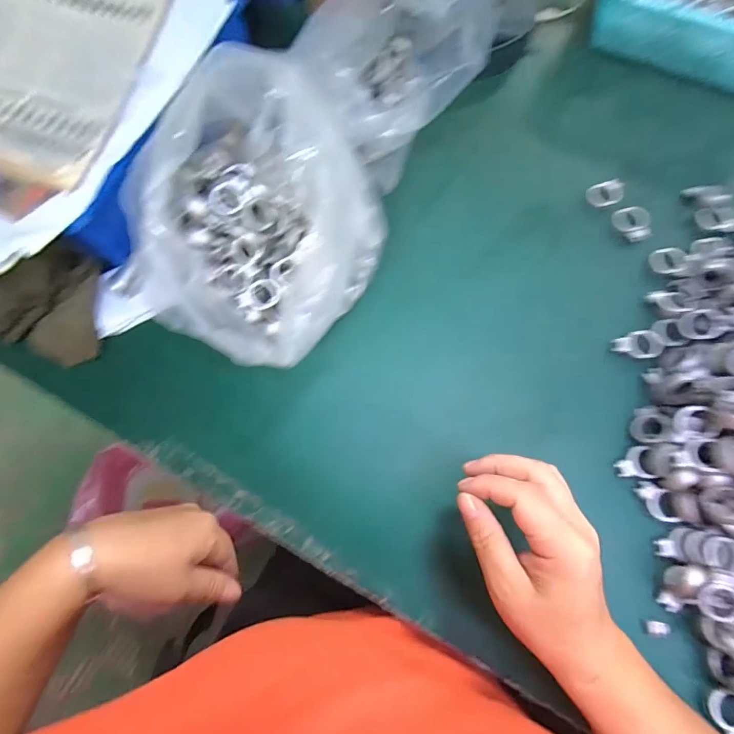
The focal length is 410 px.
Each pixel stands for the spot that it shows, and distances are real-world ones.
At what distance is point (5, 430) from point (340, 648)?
1.395 meters

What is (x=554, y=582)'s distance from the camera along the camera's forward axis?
218 millimetres

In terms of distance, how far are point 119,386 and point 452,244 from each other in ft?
1.113

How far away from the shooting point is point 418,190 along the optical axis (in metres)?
0.415

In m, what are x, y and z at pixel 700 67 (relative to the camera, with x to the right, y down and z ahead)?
(0.340, -0.305, 0.414)

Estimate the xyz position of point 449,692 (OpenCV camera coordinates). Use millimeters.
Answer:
(46, 181, 226)

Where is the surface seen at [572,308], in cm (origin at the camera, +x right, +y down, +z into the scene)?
(18.7, -5.3, 37.0)

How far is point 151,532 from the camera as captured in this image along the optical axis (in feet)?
0.931

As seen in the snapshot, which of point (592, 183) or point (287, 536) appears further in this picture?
point (592, 183)

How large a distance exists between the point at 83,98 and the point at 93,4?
0.294ft

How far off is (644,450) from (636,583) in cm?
10.0

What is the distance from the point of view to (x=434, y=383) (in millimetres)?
386

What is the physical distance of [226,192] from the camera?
34.2cm

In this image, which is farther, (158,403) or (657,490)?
(158,403)

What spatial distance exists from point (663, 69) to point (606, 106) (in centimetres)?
7.3

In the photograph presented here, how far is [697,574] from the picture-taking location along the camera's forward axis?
0.284 m

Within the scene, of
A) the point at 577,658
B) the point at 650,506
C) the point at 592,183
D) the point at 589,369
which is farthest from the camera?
the point at 592,183

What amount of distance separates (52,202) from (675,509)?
0.534 meters

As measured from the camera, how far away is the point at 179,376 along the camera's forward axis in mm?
368

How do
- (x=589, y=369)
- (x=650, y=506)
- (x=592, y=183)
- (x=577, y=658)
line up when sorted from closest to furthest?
(x=577, y=658) < (x=650, y=506) < (x=589, y=369) < (x=592, y=183)

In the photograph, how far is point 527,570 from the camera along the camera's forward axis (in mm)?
234

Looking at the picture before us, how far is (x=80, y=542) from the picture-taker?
262mm
